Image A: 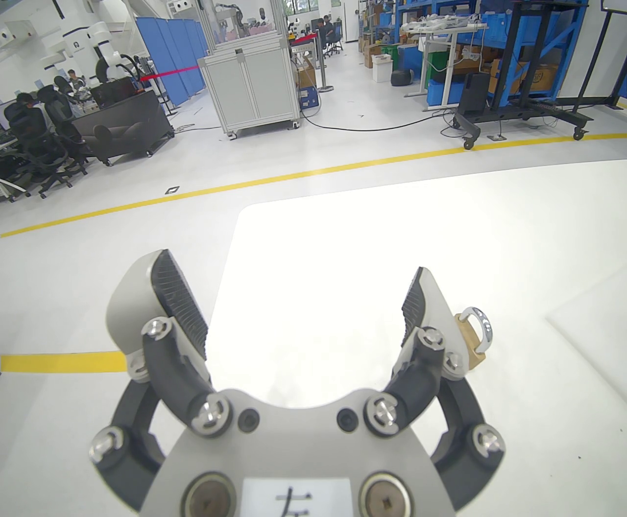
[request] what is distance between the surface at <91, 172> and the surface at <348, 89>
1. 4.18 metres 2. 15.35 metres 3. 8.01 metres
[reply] 1
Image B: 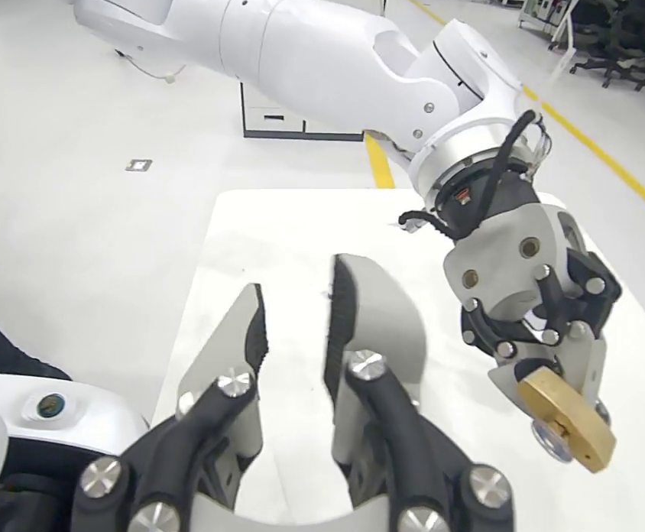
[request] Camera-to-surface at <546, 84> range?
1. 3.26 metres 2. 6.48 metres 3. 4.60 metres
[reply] 1
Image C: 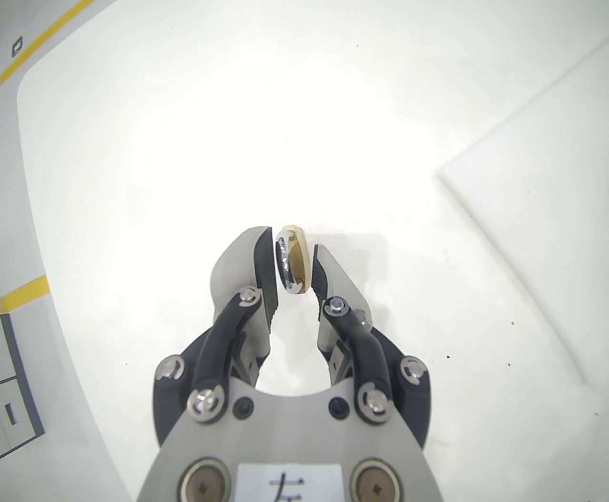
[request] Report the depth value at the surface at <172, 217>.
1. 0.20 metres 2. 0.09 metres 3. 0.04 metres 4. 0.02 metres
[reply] 1
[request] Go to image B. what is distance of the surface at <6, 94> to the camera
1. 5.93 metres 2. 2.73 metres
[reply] 2
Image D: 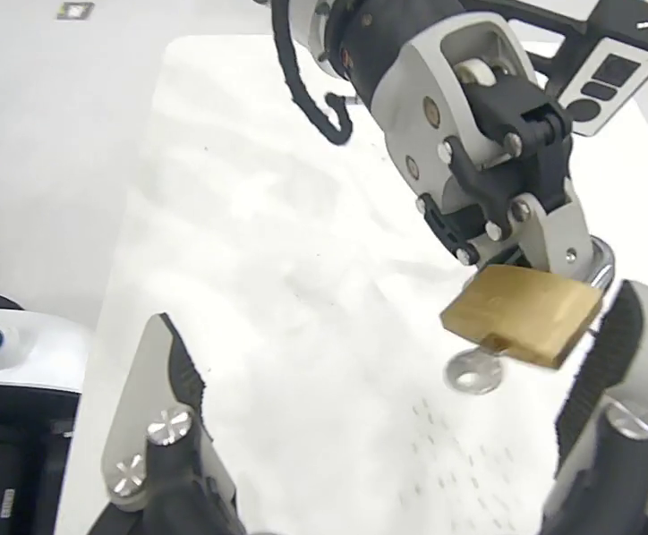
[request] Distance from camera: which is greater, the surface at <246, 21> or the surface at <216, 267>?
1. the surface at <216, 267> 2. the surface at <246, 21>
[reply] 2
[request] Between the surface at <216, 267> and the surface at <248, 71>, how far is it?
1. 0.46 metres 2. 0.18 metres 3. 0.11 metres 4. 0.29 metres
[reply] 4
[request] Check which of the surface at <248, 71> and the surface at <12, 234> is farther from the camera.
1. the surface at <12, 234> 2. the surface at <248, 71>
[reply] 1
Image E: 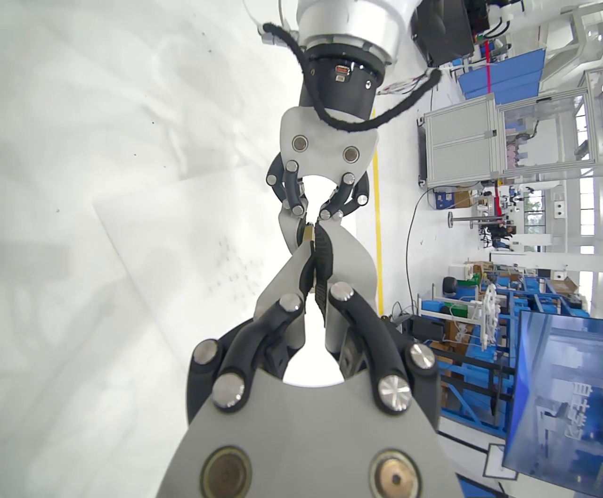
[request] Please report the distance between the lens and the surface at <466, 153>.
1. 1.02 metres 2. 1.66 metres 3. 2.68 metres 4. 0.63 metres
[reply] 3
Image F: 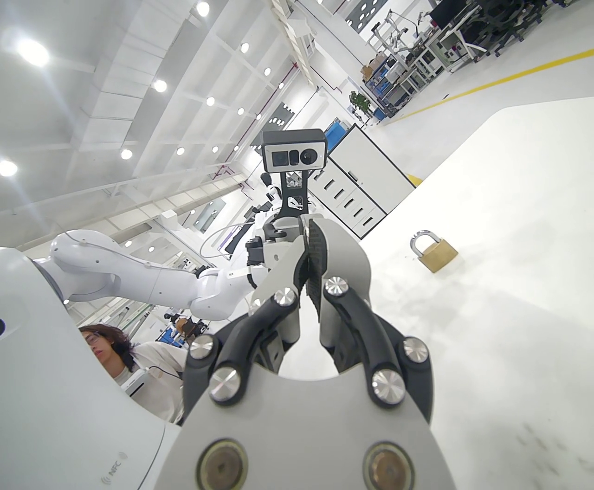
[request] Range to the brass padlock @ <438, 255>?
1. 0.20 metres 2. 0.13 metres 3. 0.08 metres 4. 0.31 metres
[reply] 4
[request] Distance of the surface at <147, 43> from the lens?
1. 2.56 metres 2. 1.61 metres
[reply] 1
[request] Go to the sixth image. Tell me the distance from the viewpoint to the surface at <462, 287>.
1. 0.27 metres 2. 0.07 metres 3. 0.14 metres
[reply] 1
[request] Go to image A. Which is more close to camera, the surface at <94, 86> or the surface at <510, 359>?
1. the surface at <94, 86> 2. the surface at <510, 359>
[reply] 2
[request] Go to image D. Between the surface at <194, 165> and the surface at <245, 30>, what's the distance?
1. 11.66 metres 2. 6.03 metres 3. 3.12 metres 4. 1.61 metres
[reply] 4
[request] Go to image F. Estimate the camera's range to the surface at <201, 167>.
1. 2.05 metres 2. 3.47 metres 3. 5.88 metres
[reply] 3
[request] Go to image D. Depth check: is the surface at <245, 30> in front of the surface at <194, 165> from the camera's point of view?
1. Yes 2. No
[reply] 2
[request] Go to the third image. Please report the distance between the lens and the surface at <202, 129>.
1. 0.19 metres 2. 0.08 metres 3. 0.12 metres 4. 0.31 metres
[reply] 1
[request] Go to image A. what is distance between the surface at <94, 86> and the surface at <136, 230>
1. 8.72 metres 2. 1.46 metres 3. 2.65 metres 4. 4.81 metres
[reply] 3
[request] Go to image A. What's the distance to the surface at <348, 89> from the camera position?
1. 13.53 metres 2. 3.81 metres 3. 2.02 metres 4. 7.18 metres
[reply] 2
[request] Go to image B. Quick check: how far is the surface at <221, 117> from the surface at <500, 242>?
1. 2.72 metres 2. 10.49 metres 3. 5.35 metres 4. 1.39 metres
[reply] 1
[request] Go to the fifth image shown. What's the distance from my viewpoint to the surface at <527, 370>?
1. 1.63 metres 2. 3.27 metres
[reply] 1
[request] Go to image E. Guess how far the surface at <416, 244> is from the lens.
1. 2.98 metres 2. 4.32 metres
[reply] 1
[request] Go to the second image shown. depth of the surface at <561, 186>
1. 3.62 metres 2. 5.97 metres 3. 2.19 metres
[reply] 3
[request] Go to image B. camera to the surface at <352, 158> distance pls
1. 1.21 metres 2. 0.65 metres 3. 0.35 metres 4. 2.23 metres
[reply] 4
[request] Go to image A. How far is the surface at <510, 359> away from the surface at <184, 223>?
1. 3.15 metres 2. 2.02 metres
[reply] 2
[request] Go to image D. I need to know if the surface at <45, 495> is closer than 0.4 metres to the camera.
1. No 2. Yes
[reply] 1
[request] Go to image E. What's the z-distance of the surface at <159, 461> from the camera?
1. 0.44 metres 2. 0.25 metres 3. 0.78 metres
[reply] 2
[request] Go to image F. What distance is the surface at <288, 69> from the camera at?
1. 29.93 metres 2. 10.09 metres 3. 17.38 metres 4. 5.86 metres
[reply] 4
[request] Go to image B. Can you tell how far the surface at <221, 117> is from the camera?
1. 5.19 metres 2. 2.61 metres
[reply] 2
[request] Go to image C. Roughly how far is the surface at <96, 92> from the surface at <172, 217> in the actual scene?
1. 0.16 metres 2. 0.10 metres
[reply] 1
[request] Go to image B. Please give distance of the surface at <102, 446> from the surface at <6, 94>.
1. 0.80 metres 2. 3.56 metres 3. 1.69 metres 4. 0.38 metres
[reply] 2
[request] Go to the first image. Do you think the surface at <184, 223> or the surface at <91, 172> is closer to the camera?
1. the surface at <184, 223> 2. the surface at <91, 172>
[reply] 1
